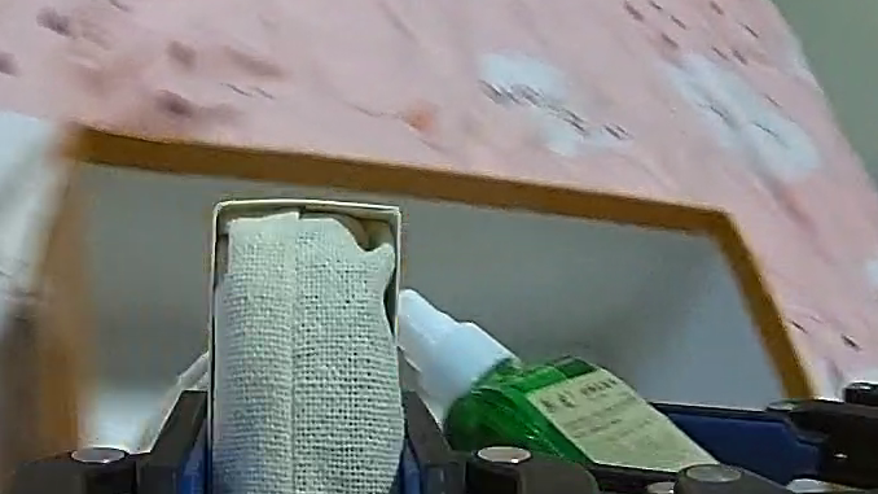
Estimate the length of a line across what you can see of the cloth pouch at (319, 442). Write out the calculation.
Real span ≈ 2.5 cm
Edges: (208, 441), (404, 443)
Apparent span = √((404 - 208)² + (443 - 441)²) = 196 px
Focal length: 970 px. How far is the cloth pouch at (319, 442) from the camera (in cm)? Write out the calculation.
Distance = focal length · real span / apparent span = 970 · 2.5 / 196 = 12.4 cm
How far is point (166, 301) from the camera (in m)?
0.375
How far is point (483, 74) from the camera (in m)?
0.745
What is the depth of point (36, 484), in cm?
9.5
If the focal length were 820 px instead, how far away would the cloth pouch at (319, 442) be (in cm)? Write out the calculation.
Distance = focal length · real span / apparent span = 820 · 2.5 / 196 = 10.5 cm
